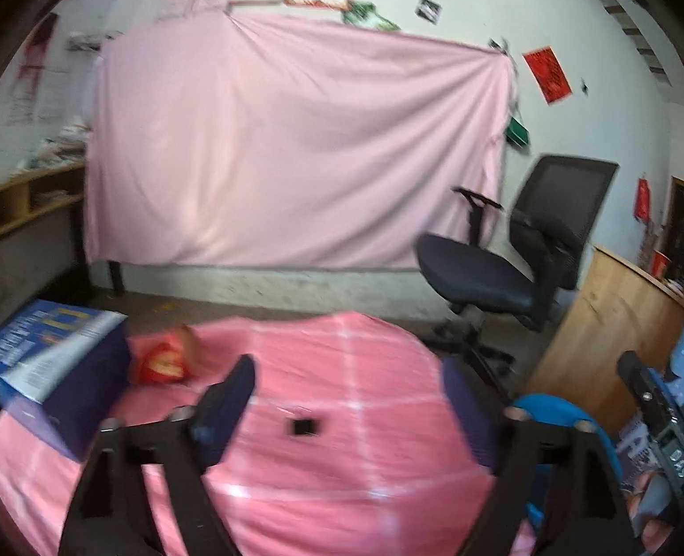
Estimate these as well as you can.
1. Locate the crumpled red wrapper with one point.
<164, 363>
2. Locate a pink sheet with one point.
<279, 155>
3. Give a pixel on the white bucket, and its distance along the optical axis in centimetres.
I can't spot any white bucket.
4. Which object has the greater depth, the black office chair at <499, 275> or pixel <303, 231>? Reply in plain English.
Pixel <303, 231> is further away.
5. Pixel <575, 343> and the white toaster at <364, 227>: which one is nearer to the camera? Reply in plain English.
I don't see the white toaster anywhere in the frame.
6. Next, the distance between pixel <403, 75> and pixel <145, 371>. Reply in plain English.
~120.4 cm
